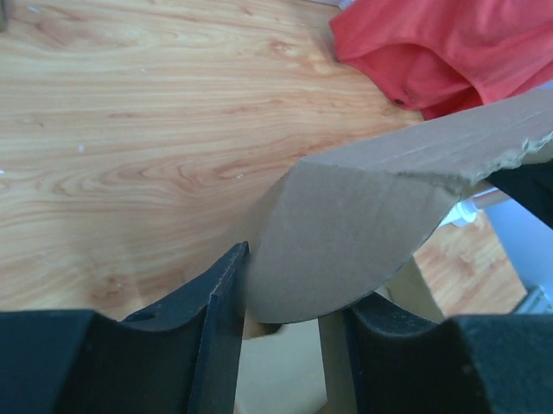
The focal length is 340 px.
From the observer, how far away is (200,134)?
1.288 feet

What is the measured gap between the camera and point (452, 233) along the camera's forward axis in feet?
1.966

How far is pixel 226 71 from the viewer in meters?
0.451

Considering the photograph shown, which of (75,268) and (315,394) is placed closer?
(75,268)

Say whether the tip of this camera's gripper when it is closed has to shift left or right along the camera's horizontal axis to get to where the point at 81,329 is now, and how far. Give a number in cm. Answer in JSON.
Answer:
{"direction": "left", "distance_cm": 1.9}

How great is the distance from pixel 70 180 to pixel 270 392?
0.273 metres

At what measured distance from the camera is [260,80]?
1.569ft

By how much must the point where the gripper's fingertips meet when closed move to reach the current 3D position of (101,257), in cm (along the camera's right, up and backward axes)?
(-15.8, -2.3, -14.5)

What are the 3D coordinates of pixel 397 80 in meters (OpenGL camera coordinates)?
(0.211, 0.236, -0.610)

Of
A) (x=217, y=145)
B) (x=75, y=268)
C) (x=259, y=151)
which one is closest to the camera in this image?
(x=75, y=268)

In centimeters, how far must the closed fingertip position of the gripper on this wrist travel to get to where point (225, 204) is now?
23.9

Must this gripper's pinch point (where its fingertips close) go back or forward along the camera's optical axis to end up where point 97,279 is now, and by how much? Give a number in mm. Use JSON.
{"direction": "forward", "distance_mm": 137}

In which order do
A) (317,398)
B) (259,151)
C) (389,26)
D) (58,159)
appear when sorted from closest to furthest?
1. (58,159)
2. (317,398)
3. (259,151)
4. (389,26)

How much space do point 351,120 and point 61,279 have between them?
460mm

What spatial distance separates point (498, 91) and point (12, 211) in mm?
694

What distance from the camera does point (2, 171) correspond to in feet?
0.910

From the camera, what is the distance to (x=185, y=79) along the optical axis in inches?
16.12

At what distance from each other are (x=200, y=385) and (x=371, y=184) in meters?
0.064

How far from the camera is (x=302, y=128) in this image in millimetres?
490

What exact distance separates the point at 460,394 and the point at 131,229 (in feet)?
1.064

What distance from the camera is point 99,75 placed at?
353mm

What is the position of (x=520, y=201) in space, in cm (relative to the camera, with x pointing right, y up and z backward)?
(21.1, 0.8, -29.5)

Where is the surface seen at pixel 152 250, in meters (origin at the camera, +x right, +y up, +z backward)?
(-0.123, -0.038, -0.319)

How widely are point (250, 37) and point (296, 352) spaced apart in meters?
0.437

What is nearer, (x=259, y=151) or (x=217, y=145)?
(x=217, y=145)

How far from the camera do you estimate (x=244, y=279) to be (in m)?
0.123

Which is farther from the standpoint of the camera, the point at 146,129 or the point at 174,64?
the point at 174,64
